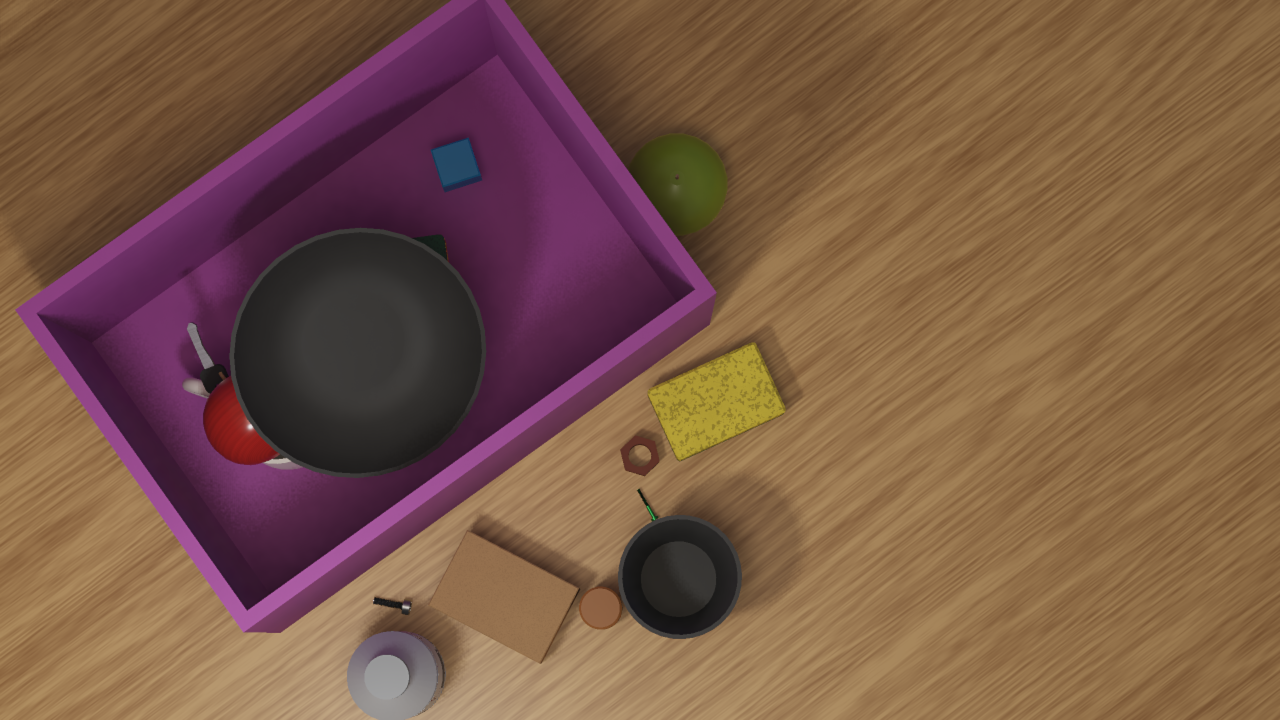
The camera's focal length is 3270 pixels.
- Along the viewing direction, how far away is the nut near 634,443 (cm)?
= 235
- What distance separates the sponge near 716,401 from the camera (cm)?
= 233
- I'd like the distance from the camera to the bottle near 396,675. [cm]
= 220
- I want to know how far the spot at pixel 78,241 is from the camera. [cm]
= 237
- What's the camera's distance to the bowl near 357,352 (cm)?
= 224
